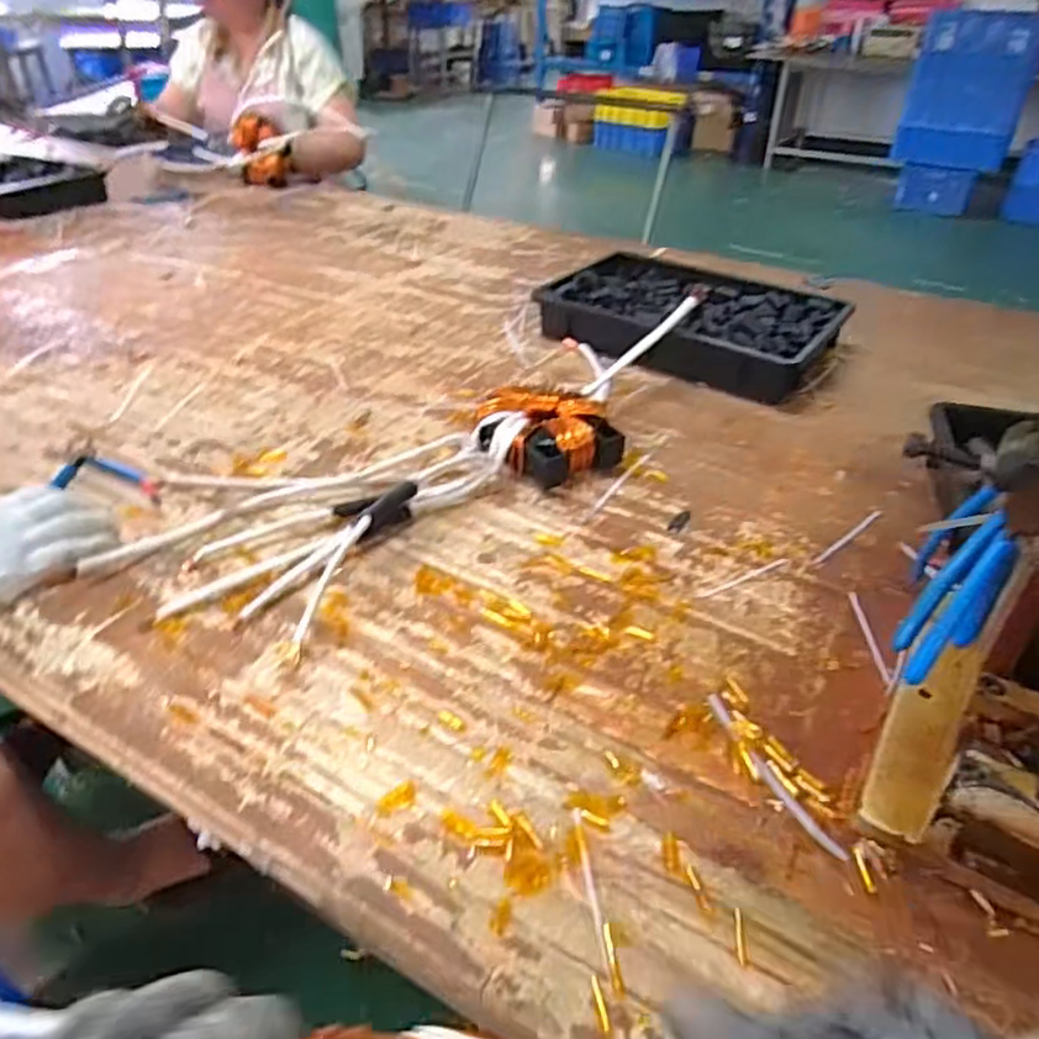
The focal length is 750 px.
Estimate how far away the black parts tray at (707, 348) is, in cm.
102.3
